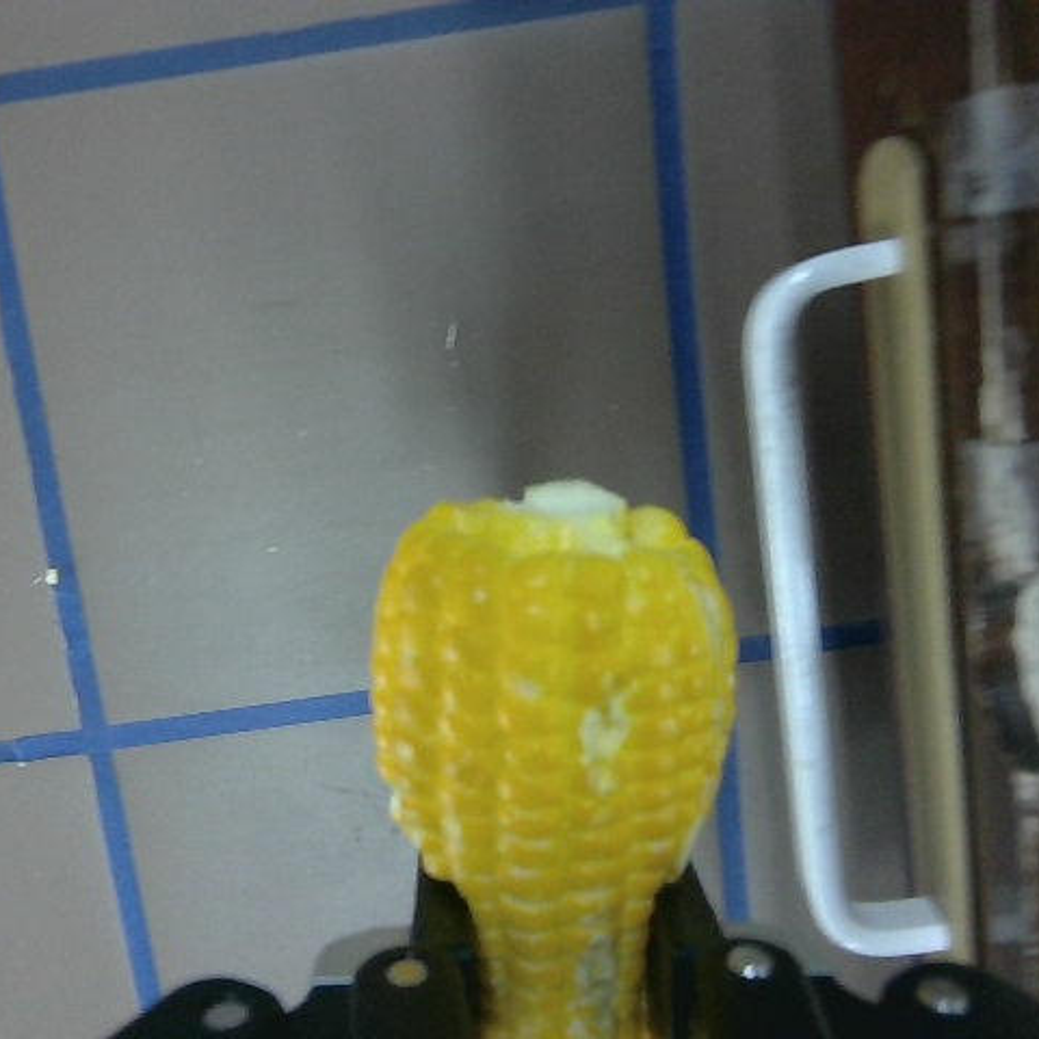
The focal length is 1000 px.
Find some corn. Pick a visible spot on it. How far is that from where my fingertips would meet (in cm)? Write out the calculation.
Where the fingertips would meet: pixel (546, 883), depth ≈ 16.0 cm
Corn: pixel (557, 643), depth ≈ 11.6 cm
Ahead = object depth - fingertip depth = 11.6 - 16.0 = -4.4 cm
Right of the fingertips ≈ -0.2 cm
Down from the fingertips ≈ -4.4 cm
Total distance = √(ahead² + right² + down²) = √((-4.4)² + (-0.2)² + (-4.4)²) = 6.2 cm
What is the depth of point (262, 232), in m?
0.369
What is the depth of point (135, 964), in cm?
42.0
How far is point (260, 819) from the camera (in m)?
0.409
